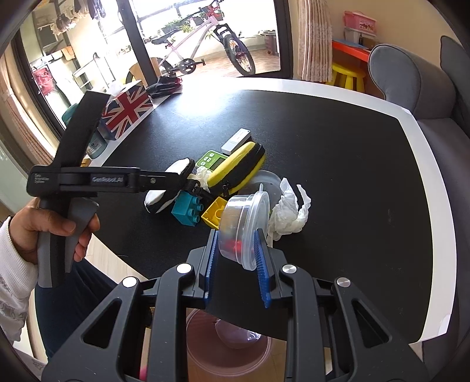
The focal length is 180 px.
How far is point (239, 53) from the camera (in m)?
1.32
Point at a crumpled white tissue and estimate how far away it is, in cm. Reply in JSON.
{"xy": [289, 212], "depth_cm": 16.2}
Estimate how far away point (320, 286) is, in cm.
7.1
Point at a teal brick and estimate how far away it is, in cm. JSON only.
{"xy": [188, 208], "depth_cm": 19.3}
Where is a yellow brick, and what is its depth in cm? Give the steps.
Pixel: (214, 216)
Endpoints: (208, 225), (218, 197)
Apparent size = √((218 − 208)² + (225 − 197)²) = 30 px
Real size ≈ 3.4 cm
Depth = focal length × real size / apparent size = 180 × 3.4 / 30 = 20.4 cm
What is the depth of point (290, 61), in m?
1.16
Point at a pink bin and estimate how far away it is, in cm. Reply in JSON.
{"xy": [229, 346], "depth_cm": 42.8}
